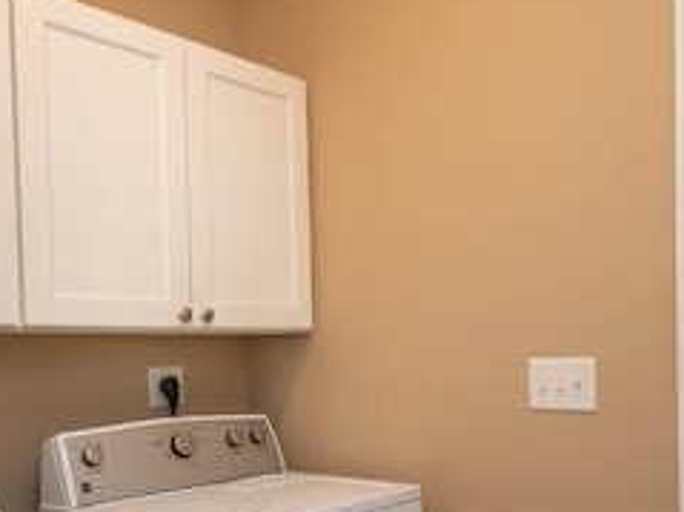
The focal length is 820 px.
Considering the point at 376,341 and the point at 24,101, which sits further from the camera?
the point at 376,341

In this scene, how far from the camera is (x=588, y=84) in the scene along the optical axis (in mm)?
1930

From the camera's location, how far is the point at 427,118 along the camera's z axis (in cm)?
222

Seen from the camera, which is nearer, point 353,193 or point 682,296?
point 682,296

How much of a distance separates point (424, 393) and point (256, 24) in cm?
129

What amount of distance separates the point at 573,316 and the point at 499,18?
0.76 metres

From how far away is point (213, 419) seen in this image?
7.35 ft

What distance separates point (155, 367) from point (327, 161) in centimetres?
77

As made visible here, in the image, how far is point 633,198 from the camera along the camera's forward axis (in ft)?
5.99

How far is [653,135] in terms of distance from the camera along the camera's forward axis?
181 cm

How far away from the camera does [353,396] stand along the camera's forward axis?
230 cm

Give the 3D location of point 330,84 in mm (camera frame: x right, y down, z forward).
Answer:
(-27, -473, 2456)

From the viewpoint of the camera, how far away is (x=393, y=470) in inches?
86.3

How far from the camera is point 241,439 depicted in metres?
2.28

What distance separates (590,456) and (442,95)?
100cm

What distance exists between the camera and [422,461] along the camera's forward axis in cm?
213

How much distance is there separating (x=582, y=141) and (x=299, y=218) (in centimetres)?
84

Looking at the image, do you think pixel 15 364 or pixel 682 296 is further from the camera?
pixel 15 364

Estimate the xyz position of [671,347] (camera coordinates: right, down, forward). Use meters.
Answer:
(0.71, 0.20, 1.73)

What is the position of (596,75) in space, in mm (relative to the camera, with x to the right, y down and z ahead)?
(583, -395, 1918)

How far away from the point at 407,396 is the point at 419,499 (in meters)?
0.29
